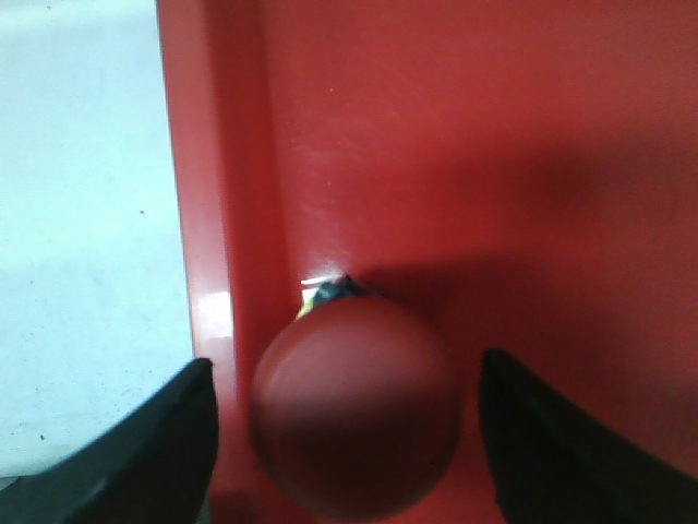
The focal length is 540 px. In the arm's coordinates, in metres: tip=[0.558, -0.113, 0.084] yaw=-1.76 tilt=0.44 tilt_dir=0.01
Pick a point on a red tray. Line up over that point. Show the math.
Red tray: pixel (488, 155)
Going straight down, the gripper lands at: (359, 396)
Gap right in the image ≈ 0.038 m
Gap up in the image ≈ 0.063 m
Image right, in the arm's axes = (cos(yaw), sin(yaw)) = (cos(-1.76), sin(-1.76)) = (-0.188, -0.982)
Image up, in the arm's axes = (-sin(yaw), cos(yaw)) = (0.982, -0.188)
Move = gap right × image right + gap up × image up = 0.038 × (-0.188, -0.982) + 0.063 × (0.982, -0.188) = (0.055, -0.049) m
Goal = tip + move = (0.558, -0.113) + (0.055, -0.049) = (0.613, -0.162) m
Distance to move = √(0.055² + (-0.049)²) = 0.074 m
Lined up before the move (within 0.02 m)? 0.074 ≥ 0.02, so no
